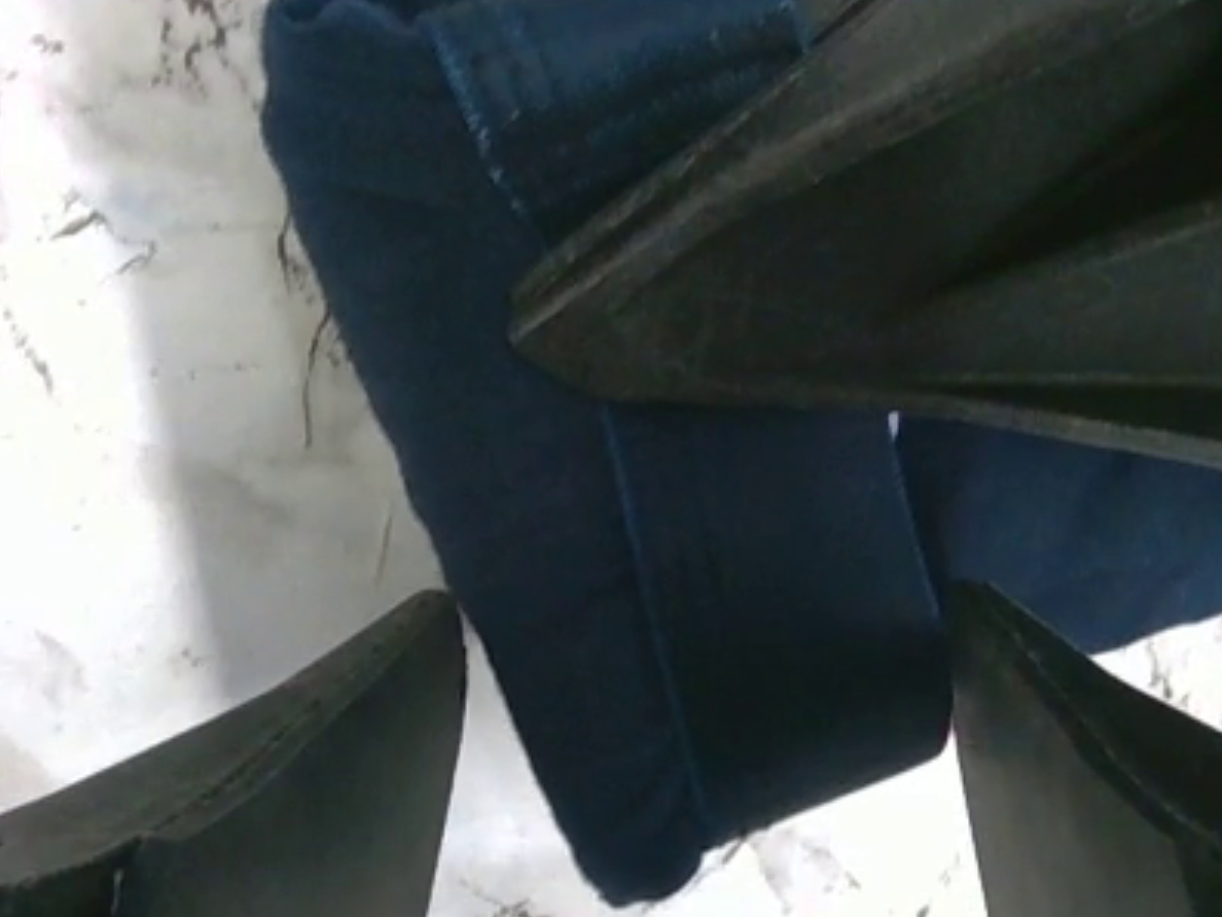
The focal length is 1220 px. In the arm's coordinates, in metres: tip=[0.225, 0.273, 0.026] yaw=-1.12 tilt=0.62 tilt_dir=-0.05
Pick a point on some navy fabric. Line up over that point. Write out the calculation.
Navy fabric: at (695, 588)
Where the gripper would land: (699, 614)
Error right in the picture ≈ -0.006 m
Error up in the picture ≈ 0.012 m
Picture right, in the arm's axes = (cos(yaw), sin(yaw)) = (cos(-1.12), sin(-1.12)) = (0.436, -0.900)
Picture up, in the arm's axes = (-sin(yaw), cos(yaw)) = (0.900, 0.436)
Move = error right × picture right + error up × picture up = -0.006 × (0.436, -0.900) + 0.012 × (0.900, 0.436) = (0.008, 0.011) m
New position = tip + move = (0.225, 0.273) + (0.008, 0.011) = (0.233, 0.284) m
Distance to move = √(0.008² + 0.011²) = 0.014 m
Lined up to begin with (within 0.02 m)? 0.014 < 0.02, so yes
